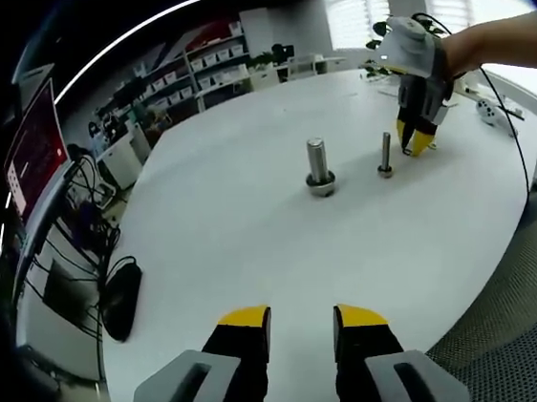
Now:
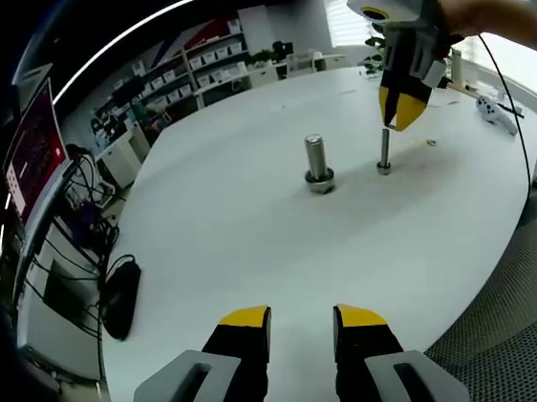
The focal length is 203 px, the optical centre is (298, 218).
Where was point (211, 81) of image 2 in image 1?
[212, 83]
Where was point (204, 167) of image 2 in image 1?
[206, 169]
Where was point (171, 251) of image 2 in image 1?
[173, 253]
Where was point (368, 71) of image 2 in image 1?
[368, 74]
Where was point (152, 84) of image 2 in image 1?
[153, 86]
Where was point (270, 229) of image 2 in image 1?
[272, 231]
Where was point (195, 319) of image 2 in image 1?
[196, 320]
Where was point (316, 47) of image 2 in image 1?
[317, 50]
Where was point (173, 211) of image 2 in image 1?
[174, 213]
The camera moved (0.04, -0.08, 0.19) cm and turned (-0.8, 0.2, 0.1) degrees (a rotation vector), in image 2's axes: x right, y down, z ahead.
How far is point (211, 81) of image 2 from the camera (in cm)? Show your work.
Match in image 1: (212, 83)
Lens distortion: too large to triangulate
Depth by eye ≈ 399.6 cm
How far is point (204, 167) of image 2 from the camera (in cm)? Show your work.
Match in image 1: (206, 169)
Lens distortion: too large to triangulate
Depth by eye ≈ 36.7 cm
